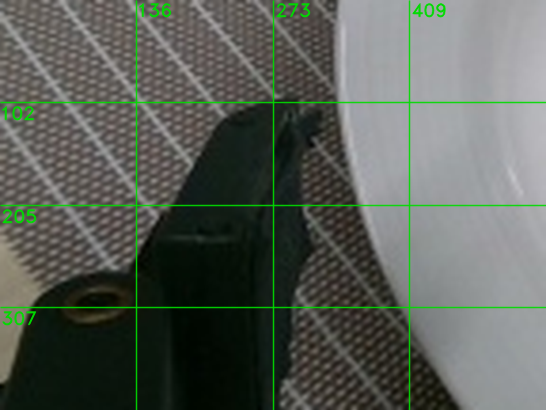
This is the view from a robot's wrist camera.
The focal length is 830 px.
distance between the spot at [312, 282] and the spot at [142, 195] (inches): 1.6
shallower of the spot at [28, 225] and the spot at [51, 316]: spot at [51, 316]
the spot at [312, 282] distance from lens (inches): 6.8
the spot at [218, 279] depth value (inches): 3.0
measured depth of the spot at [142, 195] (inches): 6.9
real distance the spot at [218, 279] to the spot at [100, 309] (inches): 0.4
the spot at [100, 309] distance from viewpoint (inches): 2.9
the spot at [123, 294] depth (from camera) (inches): 2.9
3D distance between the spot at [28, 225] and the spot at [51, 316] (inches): 4.1
